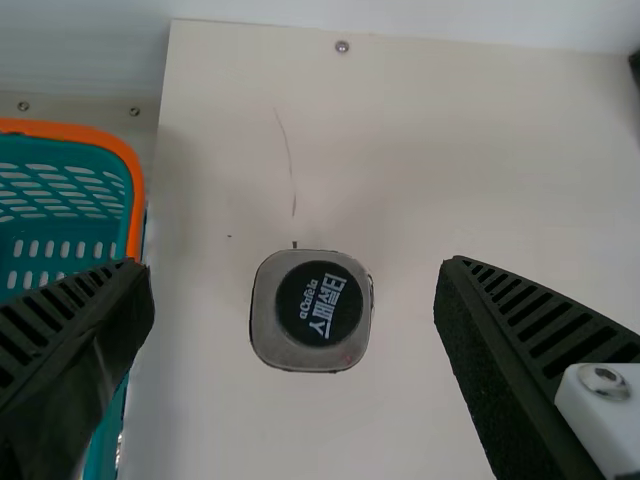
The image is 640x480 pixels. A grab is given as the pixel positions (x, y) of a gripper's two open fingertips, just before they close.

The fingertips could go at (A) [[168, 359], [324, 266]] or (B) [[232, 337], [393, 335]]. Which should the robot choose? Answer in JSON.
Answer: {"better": "B", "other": "finger_hits_object"}

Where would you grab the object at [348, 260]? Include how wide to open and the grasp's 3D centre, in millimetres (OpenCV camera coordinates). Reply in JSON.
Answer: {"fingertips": [[283, 238], [340, 392]], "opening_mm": 81, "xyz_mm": [-5, 40, 197]}

